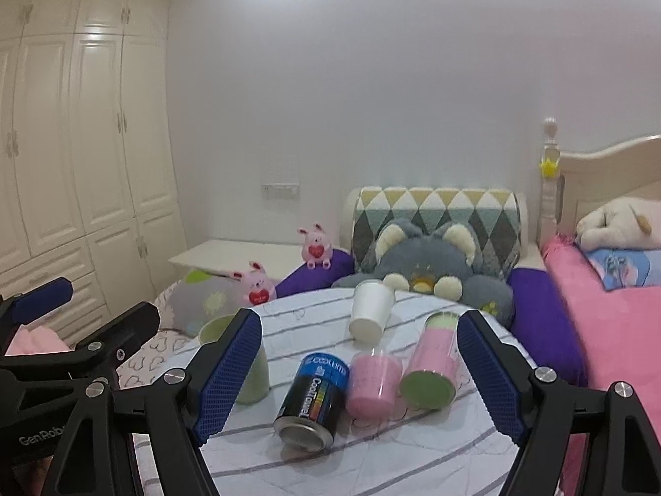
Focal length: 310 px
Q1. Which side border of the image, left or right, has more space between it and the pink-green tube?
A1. Left

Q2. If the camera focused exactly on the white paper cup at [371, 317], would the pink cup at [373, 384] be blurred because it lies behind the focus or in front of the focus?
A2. In front of the focus

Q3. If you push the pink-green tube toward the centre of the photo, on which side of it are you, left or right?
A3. Right

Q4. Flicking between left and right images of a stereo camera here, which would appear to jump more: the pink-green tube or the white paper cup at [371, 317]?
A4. The pink-green tube

